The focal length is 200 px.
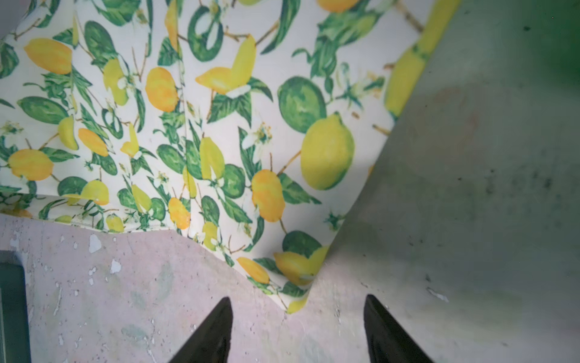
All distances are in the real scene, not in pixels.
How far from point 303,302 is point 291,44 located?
0.120 metres

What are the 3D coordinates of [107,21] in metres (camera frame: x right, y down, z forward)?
(-0.107, -0.090, 0.118)

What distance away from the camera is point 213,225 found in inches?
5.23

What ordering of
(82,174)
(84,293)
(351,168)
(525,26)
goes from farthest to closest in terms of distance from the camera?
(84,293), (82,174), (525,26), (351,168)

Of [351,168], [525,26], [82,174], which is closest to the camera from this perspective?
[351,168]

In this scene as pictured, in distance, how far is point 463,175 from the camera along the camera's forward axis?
109 millimetres

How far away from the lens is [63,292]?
0.740 feet

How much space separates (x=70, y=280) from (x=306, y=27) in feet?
1.059

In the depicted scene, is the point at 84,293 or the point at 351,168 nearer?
the point at 351,168

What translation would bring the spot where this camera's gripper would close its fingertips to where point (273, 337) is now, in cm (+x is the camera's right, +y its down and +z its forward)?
(-1.4, 4.9, 5.2)

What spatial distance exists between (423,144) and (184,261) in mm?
190

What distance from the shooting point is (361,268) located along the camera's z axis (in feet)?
0.414

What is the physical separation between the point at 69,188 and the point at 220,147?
0.575ft

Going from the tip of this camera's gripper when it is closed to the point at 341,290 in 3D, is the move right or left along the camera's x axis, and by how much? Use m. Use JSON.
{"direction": "right", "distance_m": 0.031}

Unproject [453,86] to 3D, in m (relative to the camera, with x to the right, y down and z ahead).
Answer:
(0.085, -0.051, 0.109)

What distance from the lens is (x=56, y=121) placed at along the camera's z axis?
0.163 metres

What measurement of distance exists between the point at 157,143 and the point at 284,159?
0.329 feet

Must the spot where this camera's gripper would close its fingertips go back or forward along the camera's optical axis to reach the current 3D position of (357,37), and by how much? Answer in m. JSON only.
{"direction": "back", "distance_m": 0.028}

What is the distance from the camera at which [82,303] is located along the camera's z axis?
0.705ft

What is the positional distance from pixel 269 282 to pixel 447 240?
0.336 feet

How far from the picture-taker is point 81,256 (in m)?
0.213

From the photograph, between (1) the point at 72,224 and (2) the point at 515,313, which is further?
(1) the point at 72,224

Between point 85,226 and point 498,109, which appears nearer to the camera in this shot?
point 498,109

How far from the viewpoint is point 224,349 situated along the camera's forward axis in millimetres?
84

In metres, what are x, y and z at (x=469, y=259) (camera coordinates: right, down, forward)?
(0.094, 0.036, 0.109)

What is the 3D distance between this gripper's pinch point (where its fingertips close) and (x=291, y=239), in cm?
2.8

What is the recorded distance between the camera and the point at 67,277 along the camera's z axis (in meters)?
0.222
